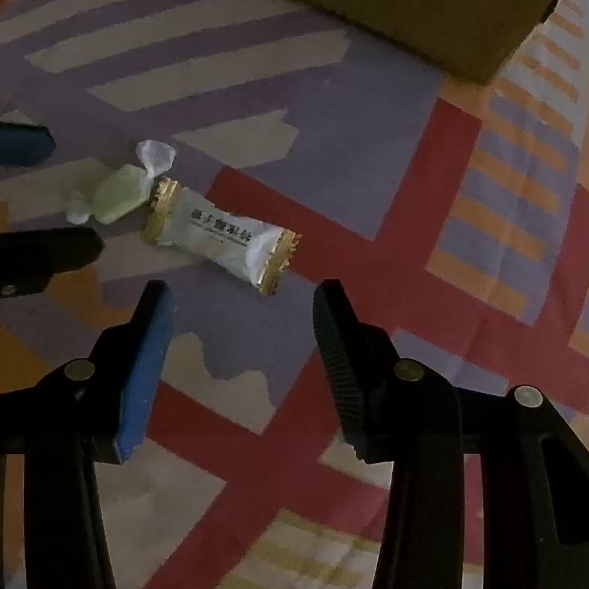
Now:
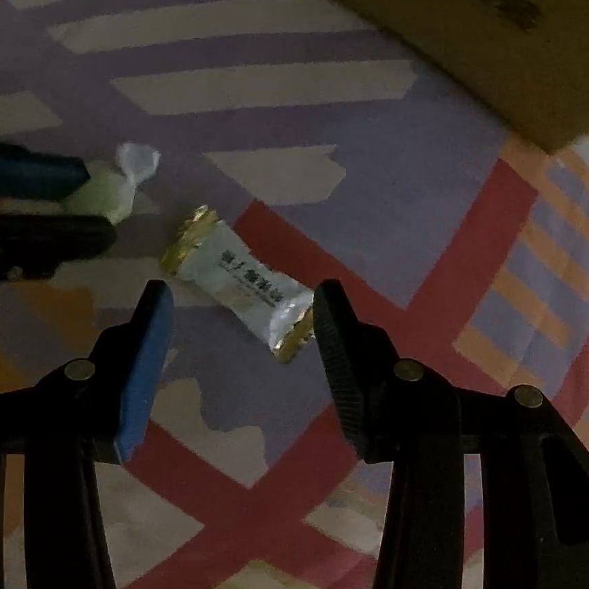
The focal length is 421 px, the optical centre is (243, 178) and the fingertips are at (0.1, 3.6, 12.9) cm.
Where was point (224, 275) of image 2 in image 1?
[197, 230]
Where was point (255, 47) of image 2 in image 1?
[207, 41]
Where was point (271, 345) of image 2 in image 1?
[253, 282]
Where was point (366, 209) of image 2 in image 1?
[323, 159]
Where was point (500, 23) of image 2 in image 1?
out of view
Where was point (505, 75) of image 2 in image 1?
[423, 21]
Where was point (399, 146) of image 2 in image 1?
[343, 101]
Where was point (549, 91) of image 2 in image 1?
[463, 26]
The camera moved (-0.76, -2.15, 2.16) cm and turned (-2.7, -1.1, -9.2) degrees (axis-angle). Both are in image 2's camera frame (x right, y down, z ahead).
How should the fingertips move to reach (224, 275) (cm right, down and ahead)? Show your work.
Match in image 1: (197, 230)
Lens distortion: small
Without the rotation = (197, 230) rotated by (2.7, 1.1, 9.2) degrees = (199, 203)
Shift in y = 203 - 275 = -72 px
Pixels from centre = 203 - 178 = 25 px
Depth = (focal length * move down - pixels from centre * move ahead) / shift = (421 * (-2.15) - 25 * 2.16) / (-72) = (-905.15 - 54) / (-72) = -959.15 / (-72) = 13.3 cm
Right of the camera = (x - centre x) * depth / focal length = (224 - 243) * 13.3 / 421 = -0.6 cm
Down from the camera = (y - centre y) * depth / focal length = (275 - 178) * 13.3 / 421 = 3.1 cm
Offset = (right, down, depth) - fingertips = (-0.6, 3.1, 13.3) - (0.1, 3.6, 12.9) = (-0.7, -0.5, 0.4) cm
Is that point where the fingertips would close? yes
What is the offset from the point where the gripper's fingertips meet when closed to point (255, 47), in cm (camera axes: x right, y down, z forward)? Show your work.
Match in image 1: (207, 41)
Lens distortion: small
Without the rotation = (207, 41) rotated by (2.7, 1.1, 9.2) degrees = (239, 15)
Shift in y = 15 - 47 = -32 px
Pixels from centre = 15 - 178 = -163 px
Depth = (focal length * move down - pixels from centre * move ahead) / shift = (421 * (-2.15) - (-163) * 2.16) / (-32) = (-905.15 - (-352.08)) / (-32) = -553.07 / (-32) = 17.3 cm
Right of the camera ~ 0.5 cm
Down from the camera ~ -5.6 cm
Offset = (right, down, depth) - fingertips = (0.5, -5.6, 17.3) - (0.1, 3.6, 12.9) = (0.4, -9.2, 4.4) cm
Is that point where the fingertips would close? no
